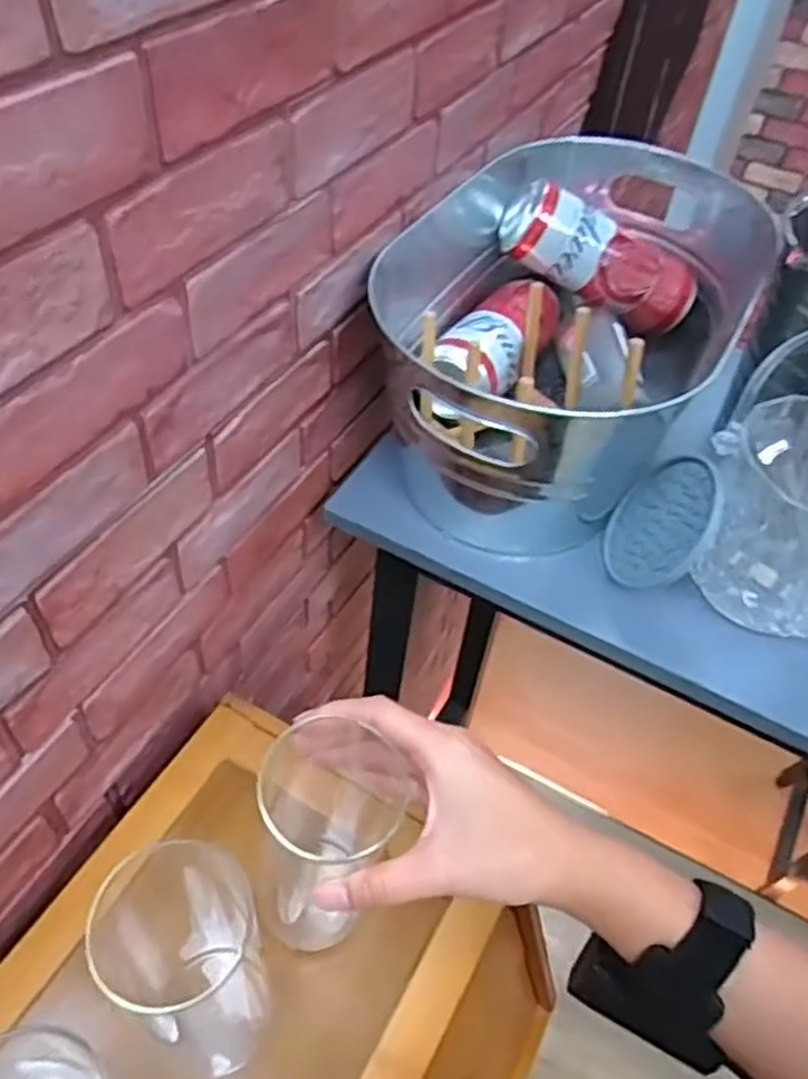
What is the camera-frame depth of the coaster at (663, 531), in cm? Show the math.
Edge pixels: (708, 460), (619, 586)
Actual size across the line of sight ≈ 10.3 cm
Size in the image = √((708 - 619)² + (586 - 460)²) = 154 px
Focal length ≈ 800 px
Depth = focal length · actual size / size in the image = 800 · 10.3 / 154 = 53.5 cm
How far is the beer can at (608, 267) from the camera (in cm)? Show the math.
Edge pixels: (509, 206), (688, 315)
Actual size across the line of sight ≈ 17.3 cm
Size in the image = √((688 - 509)² + (315 - 206)²) = 210 px
Depth = focal length · actual size / size in the image = 800 · 17.3 / 210 = 65.9 cm
